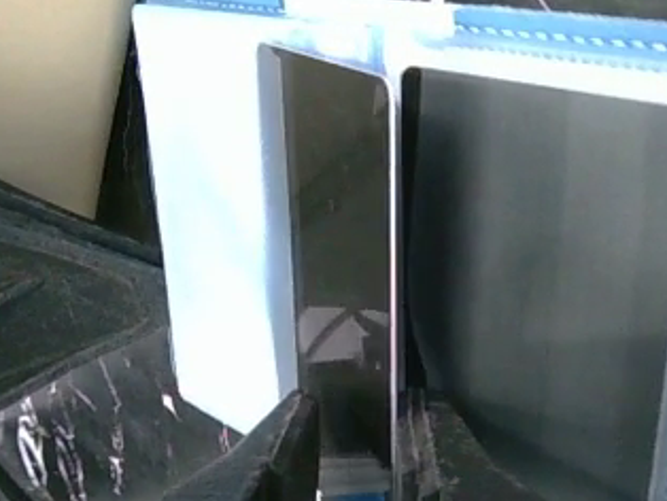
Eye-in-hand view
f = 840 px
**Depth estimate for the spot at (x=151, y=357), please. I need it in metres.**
Its depth is about 0.251m.

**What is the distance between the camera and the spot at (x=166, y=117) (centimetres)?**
Roughly 18.6cm.

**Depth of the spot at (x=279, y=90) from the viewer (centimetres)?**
15.8cm or so.

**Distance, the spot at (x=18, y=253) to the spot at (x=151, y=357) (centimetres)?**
7.3cm or so.

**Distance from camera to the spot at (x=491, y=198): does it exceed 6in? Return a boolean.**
false

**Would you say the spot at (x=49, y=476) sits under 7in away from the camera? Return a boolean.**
false

